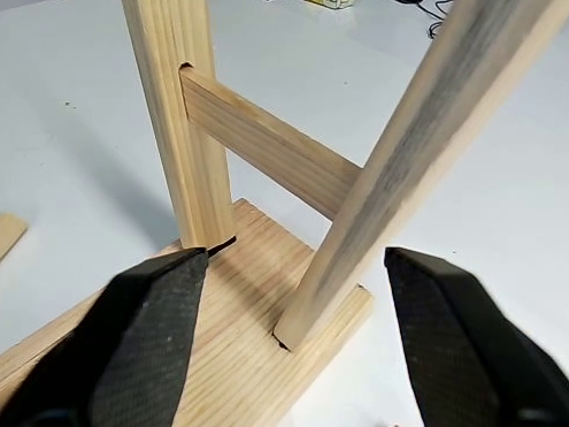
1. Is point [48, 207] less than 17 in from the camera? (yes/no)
yes
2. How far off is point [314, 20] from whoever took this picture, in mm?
About 615 mm from the camera.
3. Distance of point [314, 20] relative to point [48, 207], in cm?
Looks like 50.8 cm.
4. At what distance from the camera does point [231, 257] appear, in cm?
The camera is 24.8 cm from point [231, 257].
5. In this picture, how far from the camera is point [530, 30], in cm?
Depth: 7.3 cm.
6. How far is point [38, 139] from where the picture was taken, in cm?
Around 38.2 cm.
